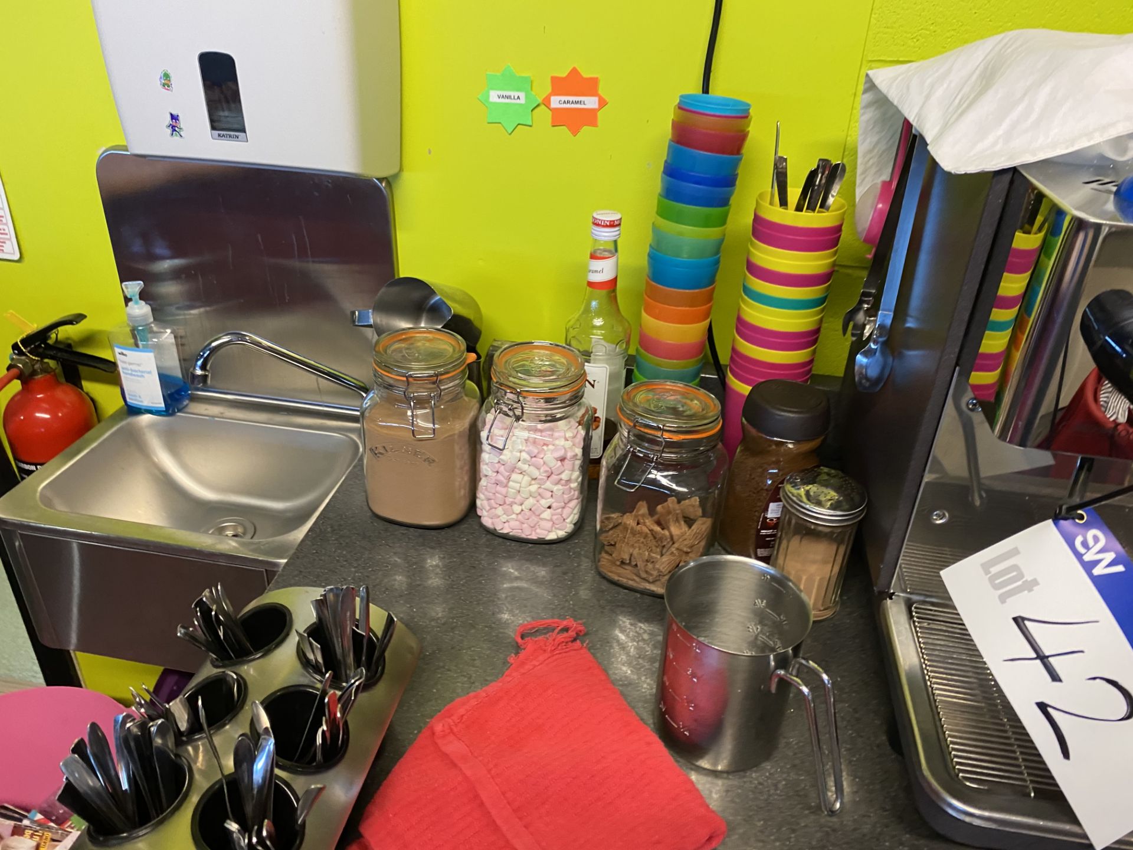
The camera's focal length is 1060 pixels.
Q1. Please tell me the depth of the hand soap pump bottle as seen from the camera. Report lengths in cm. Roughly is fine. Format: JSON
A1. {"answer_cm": 115}

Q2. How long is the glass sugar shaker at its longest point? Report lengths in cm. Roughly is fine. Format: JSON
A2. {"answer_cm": 12}

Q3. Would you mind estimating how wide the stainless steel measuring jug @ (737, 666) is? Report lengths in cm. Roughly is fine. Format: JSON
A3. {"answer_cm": 10}

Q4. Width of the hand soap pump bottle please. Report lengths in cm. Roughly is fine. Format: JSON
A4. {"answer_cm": 7}

